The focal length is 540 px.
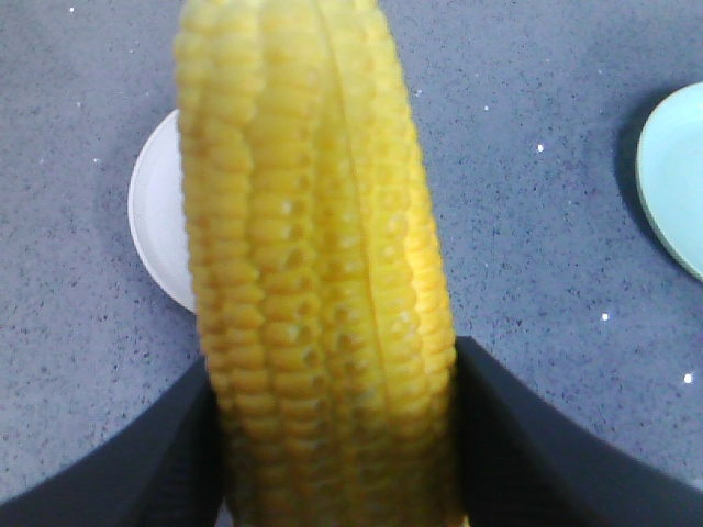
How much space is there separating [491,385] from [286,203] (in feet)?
0.152

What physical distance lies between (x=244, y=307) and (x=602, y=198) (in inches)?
16.16

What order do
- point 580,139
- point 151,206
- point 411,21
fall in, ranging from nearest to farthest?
point 151,206 < point 580,139 < point 411,21

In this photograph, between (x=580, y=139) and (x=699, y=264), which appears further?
(x=580, y=139)

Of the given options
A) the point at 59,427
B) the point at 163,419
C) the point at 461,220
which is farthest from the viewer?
the point at 461,220

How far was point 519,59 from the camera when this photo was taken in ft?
1.566

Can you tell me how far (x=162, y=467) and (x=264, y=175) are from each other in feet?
0.147

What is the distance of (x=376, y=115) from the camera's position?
0.297 feet

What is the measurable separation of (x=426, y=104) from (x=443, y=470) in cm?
39.1

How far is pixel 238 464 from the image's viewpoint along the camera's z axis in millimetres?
96

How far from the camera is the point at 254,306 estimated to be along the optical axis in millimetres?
89

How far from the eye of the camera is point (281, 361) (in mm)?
89

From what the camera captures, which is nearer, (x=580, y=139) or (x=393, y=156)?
(x=393, y=156)

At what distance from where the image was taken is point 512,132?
1.471 feet

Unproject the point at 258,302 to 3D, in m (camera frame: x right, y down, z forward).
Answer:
(-0.013, 0.010, 0.089)

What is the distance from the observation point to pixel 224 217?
0.291 ft

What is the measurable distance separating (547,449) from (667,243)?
0.388m

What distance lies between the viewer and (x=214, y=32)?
0.288 ft

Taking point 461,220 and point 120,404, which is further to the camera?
point 461,220

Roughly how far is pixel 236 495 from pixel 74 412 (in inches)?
11.81

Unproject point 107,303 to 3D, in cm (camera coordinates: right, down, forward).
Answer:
(-15.9, 4.4, 37.7)

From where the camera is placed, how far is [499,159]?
0.438 meters

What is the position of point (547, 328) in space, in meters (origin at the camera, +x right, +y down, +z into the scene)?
(0.149, 0.063, 0.388)
